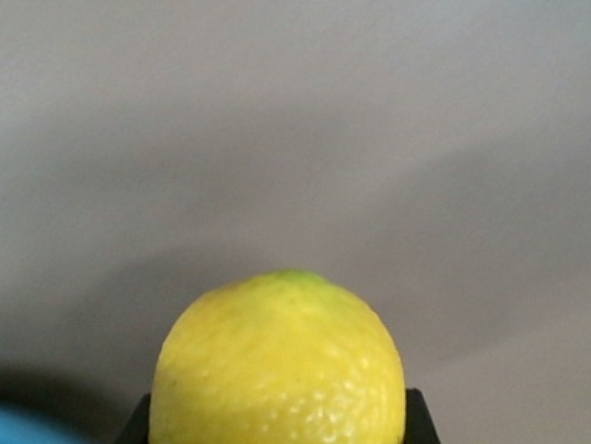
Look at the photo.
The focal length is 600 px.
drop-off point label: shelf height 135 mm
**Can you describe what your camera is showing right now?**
A yellow lemon with a greenish tip is at the bottom of the view, with dark gripper parts on either side of it. Behind it is a plain grey surface with soft shadows, and part of something blue shows in the lower left corner.

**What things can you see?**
I can see a lemon, dark gripper fingers, a grey surface and part of something blue.

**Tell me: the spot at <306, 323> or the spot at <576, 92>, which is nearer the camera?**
The spot at <306, 323> is the nearer one.

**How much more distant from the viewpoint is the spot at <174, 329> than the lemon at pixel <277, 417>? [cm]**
2.4 centimeters farther.

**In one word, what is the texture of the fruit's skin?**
Bumpy

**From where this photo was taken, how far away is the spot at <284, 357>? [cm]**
12.7 centimeters from the camera.

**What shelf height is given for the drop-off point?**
The shelf height given for the drop-off point is 135 mm.

